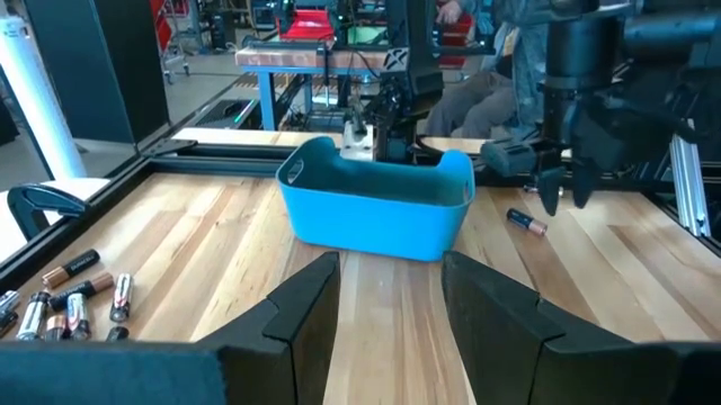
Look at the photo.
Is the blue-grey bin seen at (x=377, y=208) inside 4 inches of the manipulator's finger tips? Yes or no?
no
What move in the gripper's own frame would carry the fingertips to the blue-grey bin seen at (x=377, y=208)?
right: 0.1 inches, then down: 2.6 inches, then forward: 9.0 inches
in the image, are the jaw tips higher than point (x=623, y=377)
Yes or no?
yes
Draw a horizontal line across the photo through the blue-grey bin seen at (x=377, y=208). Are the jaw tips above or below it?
below
